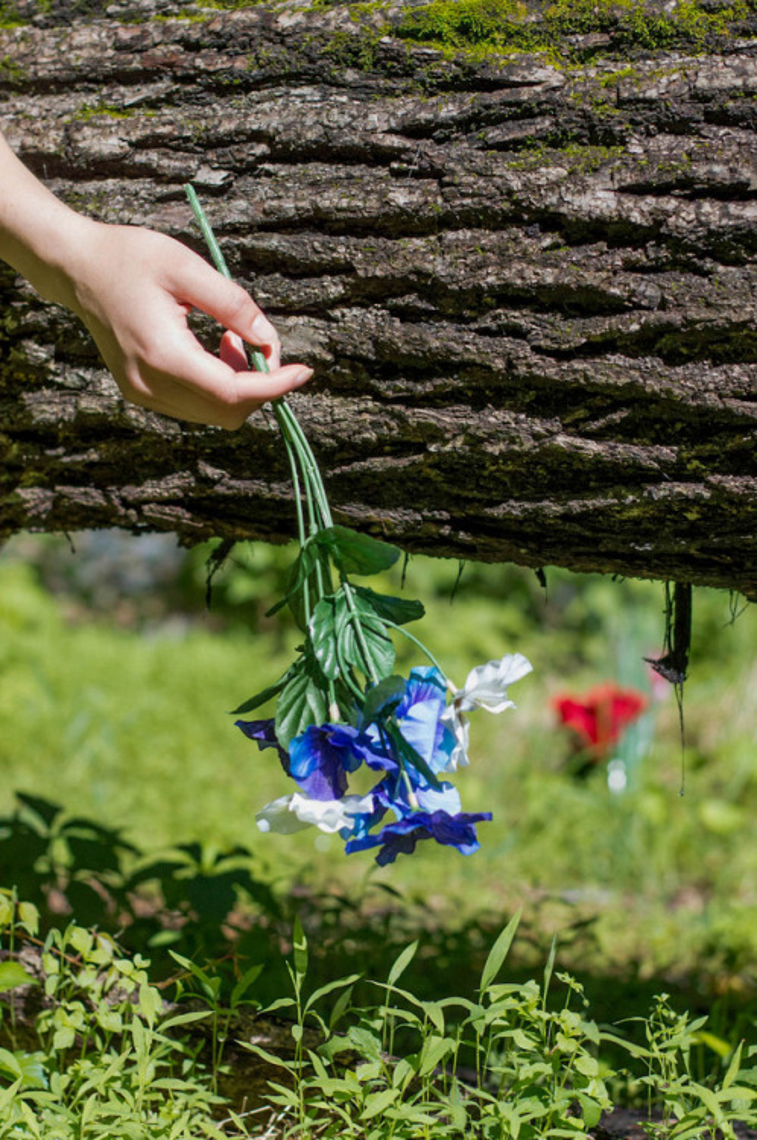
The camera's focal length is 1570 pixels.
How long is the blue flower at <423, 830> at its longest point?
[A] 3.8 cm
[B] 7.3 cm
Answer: B
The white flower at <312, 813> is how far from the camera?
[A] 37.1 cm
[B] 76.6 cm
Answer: B
